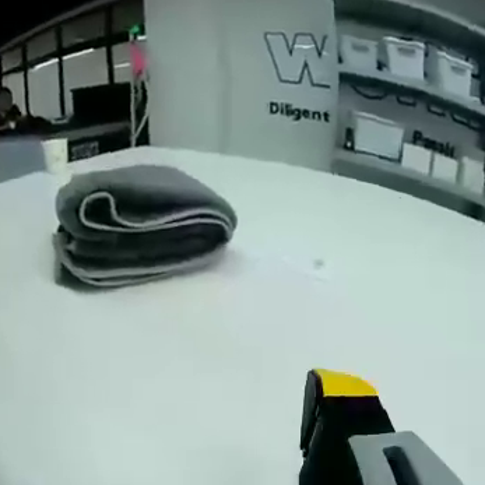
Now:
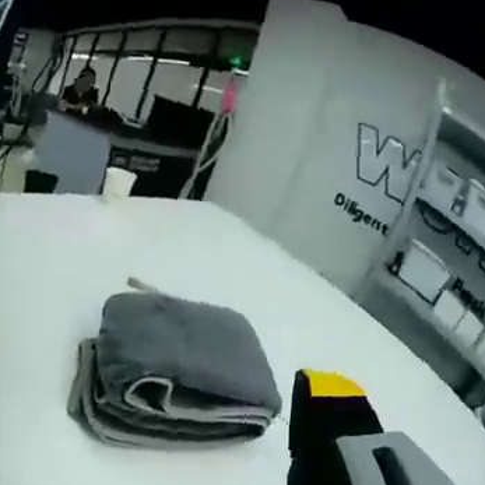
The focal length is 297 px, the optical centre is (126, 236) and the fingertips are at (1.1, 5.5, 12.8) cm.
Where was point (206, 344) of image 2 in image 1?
[136, 175]
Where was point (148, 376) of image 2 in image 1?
[91, 194]
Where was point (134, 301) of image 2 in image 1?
[77, 180]
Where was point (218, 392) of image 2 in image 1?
[162, 199]
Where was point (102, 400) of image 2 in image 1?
[73, 243]
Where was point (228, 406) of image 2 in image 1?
[178, 210]
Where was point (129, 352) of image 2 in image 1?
[73, 192]
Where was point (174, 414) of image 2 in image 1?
[131, 226]
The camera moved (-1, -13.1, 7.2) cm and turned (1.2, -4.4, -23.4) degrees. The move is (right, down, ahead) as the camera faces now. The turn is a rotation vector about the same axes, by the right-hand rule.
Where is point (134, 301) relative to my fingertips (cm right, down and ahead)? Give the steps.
Match in image 1: (77, 180)
Lens distortion: small
Without the rotation = (77, 180) rotated by (-1.2, 4.4, 23.4) degrees = (124, 176)
Parallax in y = 176 − 301 = -125 px
Pixels from centre = 176 − 236 = -60 px
Depth = (focal length × move down − pixels from centre × move ahead) / parallax = (297 × (-13.1) − (-60) × 7.2) / (-125) = (-3890.7 − (-432)) / (-125) = -3458.7 / (-125) = 27.7 cm
Right of the camera = (x − centre x) × depth / focal length = (134 − 126) × 27.7 / 297 = 0.7 cm
Down from the camera = (y − centre y) × depth / focal length = (301 − 236) × 27.7 / 297 = 6.1 cm
Offset = (right, down, depth) − fingertips = (0.7, 6.1, 27.7) − (1.1, 5.5, 12.8) = (-0.4, 0.6, 14.9) cm
Would the fingertips close on that exact spot? no
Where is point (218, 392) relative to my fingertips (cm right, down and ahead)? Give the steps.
Match in image 1: (162, 199)
Lens distortion: too large to triangulate
Depth ≈ 19.3 cm
Right of the camera ≈ 6.9 cm
Down from the camera ≈ 11.7 cm
Offset = (right, down, depth) − fingertips = (6.9, 11.7, 19.3) − (1.1, 5.5, 12.8) = (5.8, 6.2, 6.5) cm
Would the fingertips close on that exact spot? no
